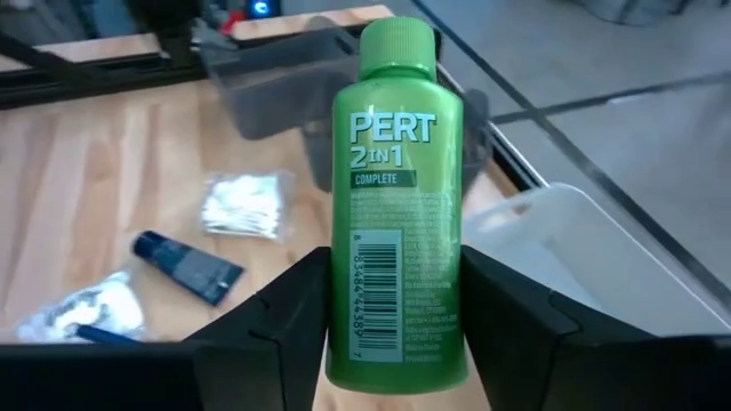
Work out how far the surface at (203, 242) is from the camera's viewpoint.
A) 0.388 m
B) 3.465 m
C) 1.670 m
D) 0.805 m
A)
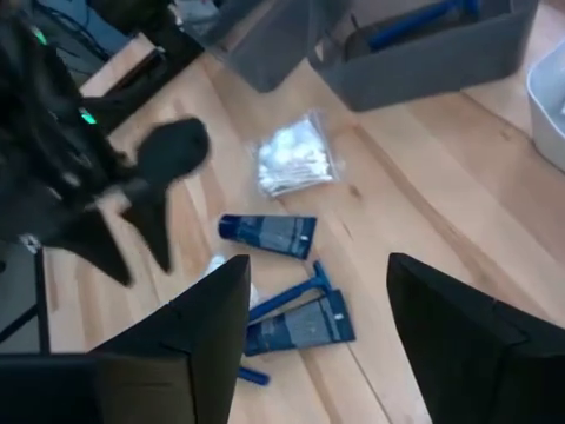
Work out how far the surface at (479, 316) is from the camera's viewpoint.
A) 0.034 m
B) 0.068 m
B)
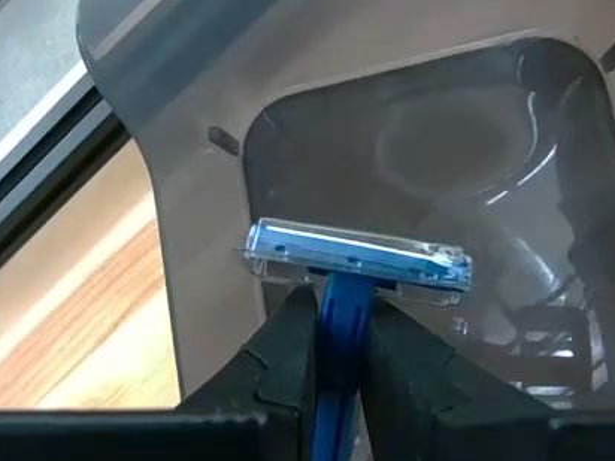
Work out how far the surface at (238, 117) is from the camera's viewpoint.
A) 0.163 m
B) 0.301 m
A)
